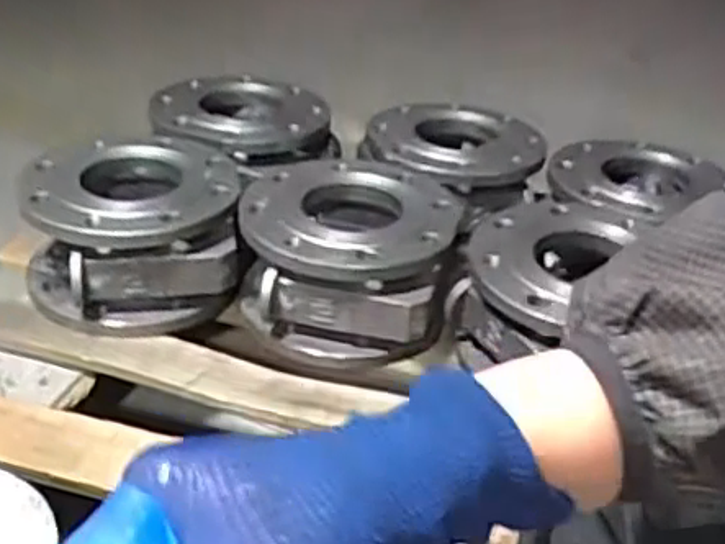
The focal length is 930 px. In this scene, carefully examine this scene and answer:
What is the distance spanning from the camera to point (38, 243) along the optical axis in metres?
0.96

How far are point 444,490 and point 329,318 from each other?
610mm

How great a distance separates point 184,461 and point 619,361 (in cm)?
13.7

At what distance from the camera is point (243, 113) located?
3.852 ft

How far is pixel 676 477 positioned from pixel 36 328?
0.72m

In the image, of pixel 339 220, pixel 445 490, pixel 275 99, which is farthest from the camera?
pixel 275 99

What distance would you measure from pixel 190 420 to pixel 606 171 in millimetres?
540

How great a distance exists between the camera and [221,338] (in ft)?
3.48

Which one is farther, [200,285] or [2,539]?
[200,285]

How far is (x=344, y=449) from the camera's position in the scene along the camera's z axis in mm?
286

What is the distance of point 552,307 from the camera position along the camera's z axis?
31.87 inches

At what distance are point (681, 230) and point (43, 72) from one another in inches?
58.58

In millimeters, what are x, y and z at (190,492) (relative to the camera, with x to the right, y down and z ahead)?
(-48, 62, 264)

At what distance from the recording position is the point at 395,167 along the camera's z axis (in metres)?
1.00

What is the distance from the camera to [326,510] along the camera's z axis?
26.1 cm

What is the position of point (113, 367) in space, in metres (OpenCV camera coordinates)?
(-0.226, 0.087, 0.861)

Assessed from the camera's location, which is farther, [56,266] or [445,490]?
[56,266]

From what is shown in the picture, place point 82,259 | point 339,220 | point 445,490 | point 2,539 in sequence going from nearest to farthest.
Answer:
1. point 445,490
2. point 2,539
3. point 82,259
4. point 339,220

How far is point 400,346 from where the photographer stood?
0.89 metres

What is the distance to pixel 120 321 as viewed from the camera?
0.89 metres

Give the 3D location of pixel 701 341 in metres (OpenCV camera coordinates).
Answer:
(0.103, 0.021, 0.281)

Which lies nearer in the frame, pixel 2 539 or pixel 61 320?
pixel 2 539

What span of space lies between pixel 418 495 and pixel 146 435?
557 mm
